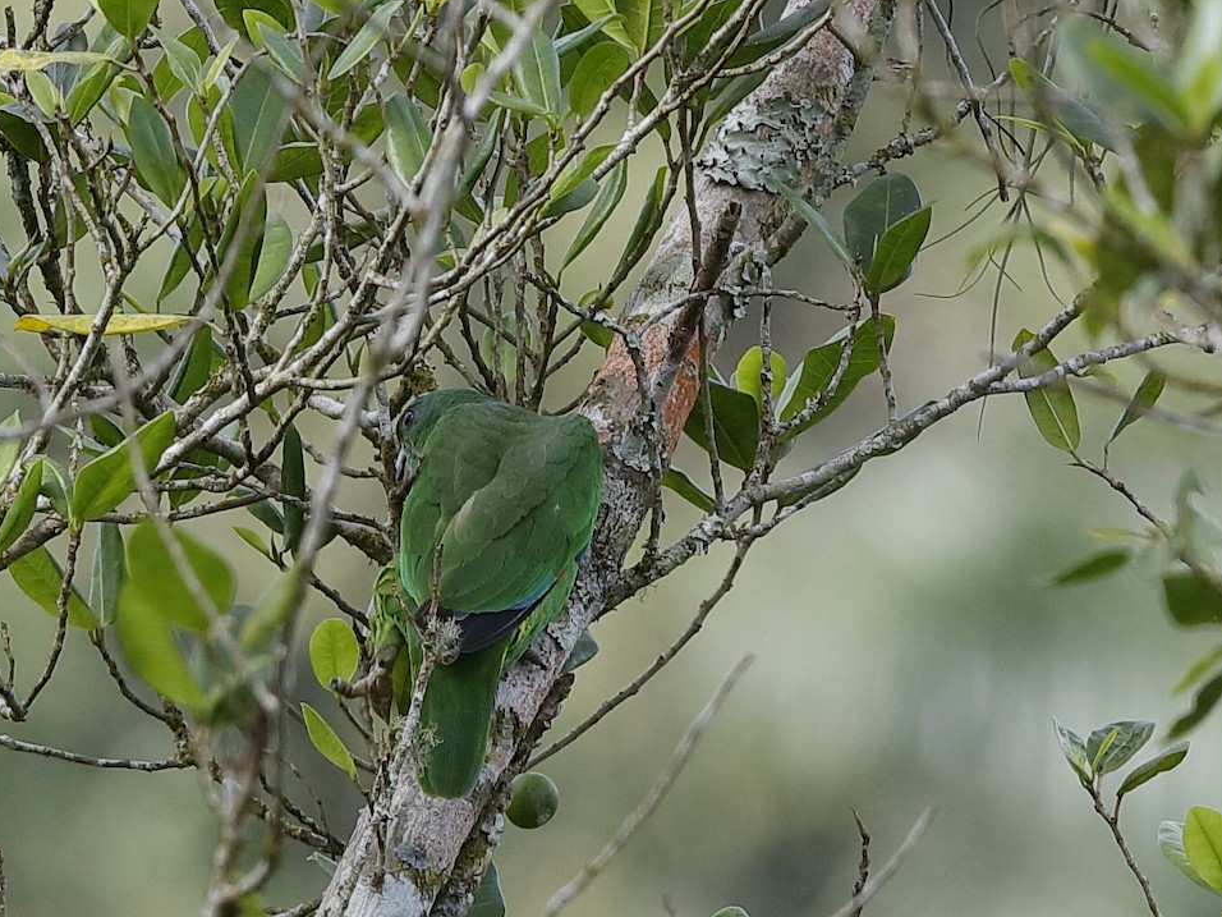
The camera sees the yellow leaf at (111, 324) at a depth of one hundred twenty-three centimetres.
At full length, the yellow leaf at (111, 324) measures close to ten centimetres.
